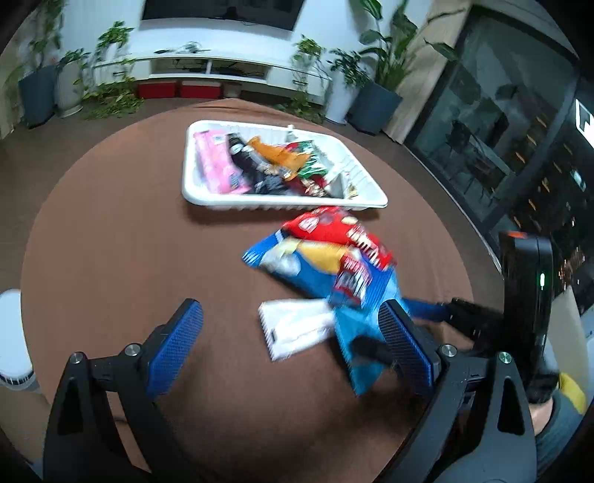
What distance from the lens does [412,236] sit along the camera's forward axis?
32.8 cm

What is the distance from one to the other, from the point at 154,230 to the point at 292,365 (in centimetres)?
18.1

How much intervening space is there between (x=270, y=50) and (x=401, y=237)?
207.1cm

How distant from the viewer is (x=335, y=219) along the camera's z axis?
0.23 m

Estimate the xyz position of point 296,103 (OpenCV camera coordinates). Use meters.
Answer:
(0.051, -1.134, 1.707)

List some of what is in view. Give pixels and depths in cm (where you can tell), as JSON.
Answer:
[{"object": "red bag", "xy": [334, 230], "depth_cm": 22.1}, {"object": "white tray", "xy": [193, 164], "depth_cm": 23.9}, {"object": "dark glass wall", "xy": [501, 130]}, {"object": "dark blue bag", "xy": [297, 260], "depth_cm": 19.6}, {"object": "brown cloth", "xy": [123, 242], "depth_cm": 18.2}, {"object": "light blue bag", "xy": [352, 323], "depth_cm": 16.3}]

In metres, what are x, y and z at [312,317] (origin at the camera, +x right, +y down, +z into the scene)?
(0.017, 0.061, 0.170)

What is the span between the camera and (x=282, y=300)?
20.0 centimetres

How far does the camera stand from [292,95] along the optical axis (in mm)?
1764

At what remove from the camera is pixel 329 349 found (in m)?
0.18

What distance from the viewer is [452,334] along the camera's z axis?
0.736 ft

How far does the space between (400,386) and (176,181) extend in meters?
0.34

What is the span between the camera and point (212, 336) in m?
0.16

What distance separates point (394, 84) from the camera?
66.24 inches

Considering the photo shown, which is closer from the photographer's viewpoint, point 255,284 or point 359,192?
point 255,284

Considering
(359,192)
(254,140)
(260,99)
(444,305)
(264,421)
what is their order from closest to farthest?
(264,421), (444,305), (254,140), (359,192), (260,99)

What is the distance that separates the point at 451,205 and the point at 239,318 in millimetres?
2369

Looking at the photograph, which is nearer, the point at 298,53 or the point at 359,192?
the point at 359,192
